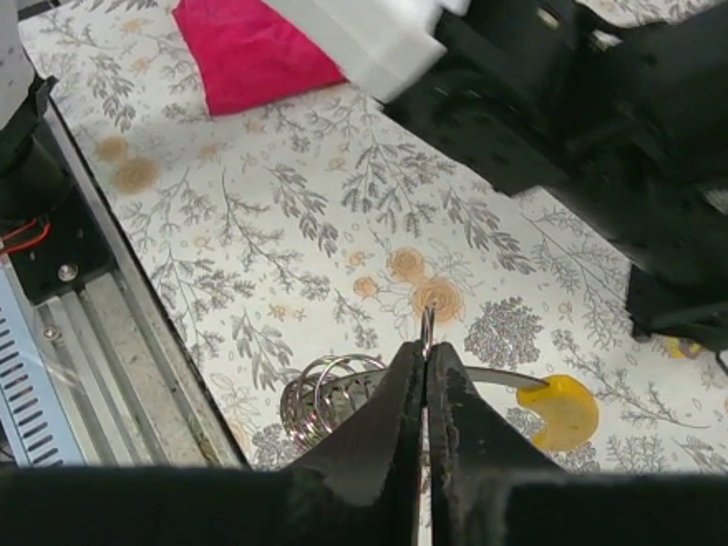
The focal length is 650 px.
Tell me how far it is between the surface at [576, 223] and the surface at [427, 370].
~44.8 cm
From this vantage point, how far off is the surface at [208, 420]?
~48.2 cm
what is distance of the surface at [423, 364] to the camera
~12.5 cm
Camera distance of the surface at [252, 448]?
~46.9 cm
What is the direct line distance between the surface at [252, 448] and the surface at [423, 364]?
~37.0 cm
